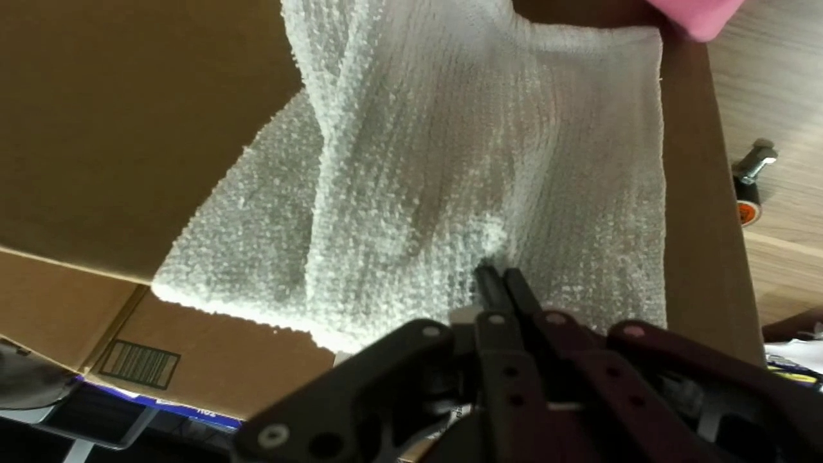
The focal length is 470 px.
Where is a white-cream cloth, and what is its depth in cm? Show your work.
Position in the image: (458, 152)
Opposite edges: (226, 175), (663, 175)
Span in the image = 663 - 226 = 437 px
Actual span ~ 17.7 cm
Depth = focal length * actual span / span in the image = 470 * 17.7 / 437 = 19.0 cm
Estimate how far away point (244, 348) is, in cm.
51.1
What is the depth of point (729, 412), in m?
0.100
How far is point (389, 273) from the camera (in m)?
0.158
